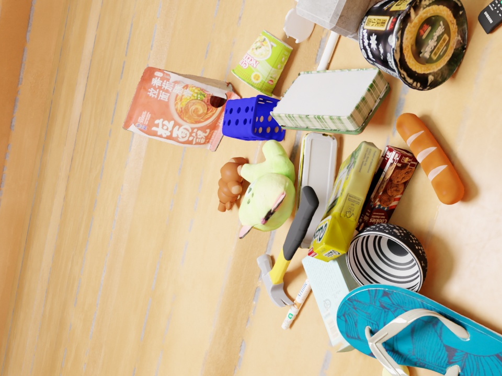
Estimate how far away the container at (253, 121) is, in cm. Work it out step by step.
Edge pixels: (222, 129), (285, 129)
Real size across the line of sight ≈ 13.2 cm
Size in the image = 285 - 222 = 63 px
Focal length ≈ 480 px
Depth = focal length · real size / size in the image = 480 · 13.2 / 63 = 100.6 cm
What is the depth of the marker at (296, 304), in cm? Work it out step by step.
Edge pixels: (309, 283), (283, 329)
Real size across the line of sight ≈ 9.9 cm
Size in the image = √((309 - 283)² + (329 - 283)²) = 53 px
Depth = focal length · real size / size in the image = 480 · 9.9 / 53 = 89.7 cm
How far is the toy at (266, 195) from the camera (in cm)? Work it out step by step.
Edge pixels: (267, 140), (268, 231)
Real size across the line of sight ≈ 17.0 cm
Size in the image = √((268 - 267)² + (231 - 140)²) = 91 px
Depth = focal length · real size / size in the image = 480 · 17.0 / 91 = 89.7 cm
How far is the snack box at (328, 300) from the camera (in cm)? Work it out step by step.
Edge pixels: (312, 257), (346, 351)
Real size across the line of sight ≈ 16.8 cm
Size in the image = √((346 - 312)² + (351 - 257)²) = 100 px
Depth = focal length · real size / size in the image = 480 · 16.8 / 100 = 80.6 cm
